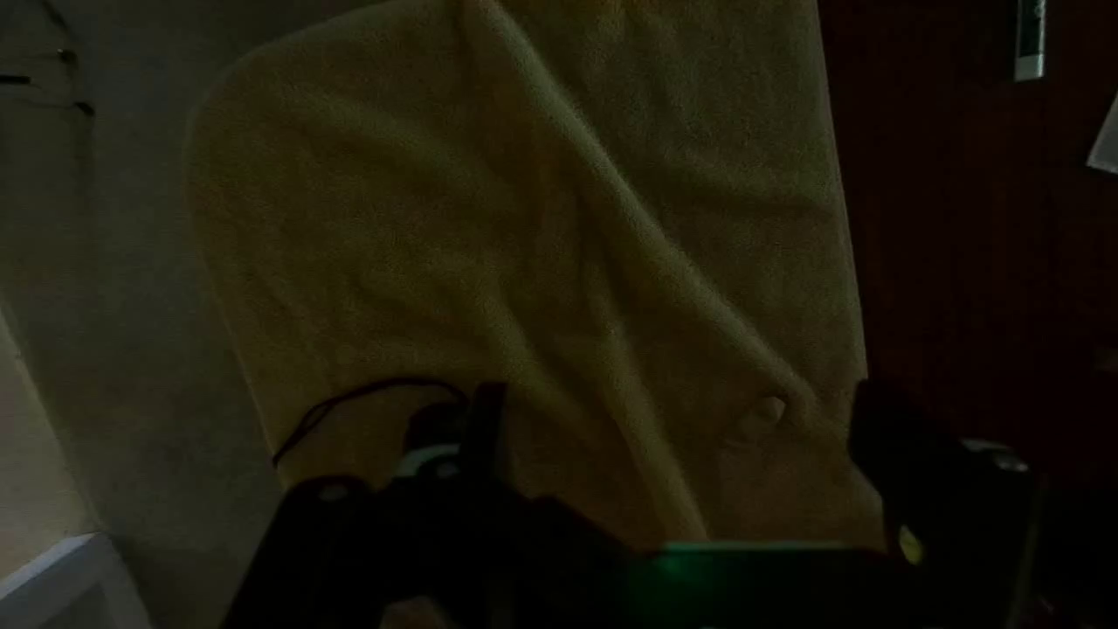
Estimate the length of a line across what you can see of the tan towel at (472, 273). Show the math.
Physical size ≈ 60.8 cm
Edge pixels: (214, 280), (852, 265)
Size in the image = √((852 − 214)² + (280 − 265)²) = 638 px
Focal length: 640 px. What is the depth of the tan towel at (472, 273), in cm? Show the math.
Distance = focal length × physical size / size in the image = 640 × 60.8 / 638 = 61.0 cm
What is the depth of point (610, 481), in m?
0.623
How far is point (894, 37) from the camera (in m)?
0.531
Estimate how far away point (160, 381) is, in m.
1.635
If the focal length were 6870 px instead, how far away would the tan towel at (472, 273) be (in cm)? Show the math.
Distance = focal length × physical size / size in the image = 6870 × 60.8 / 638 = 654.7 cm
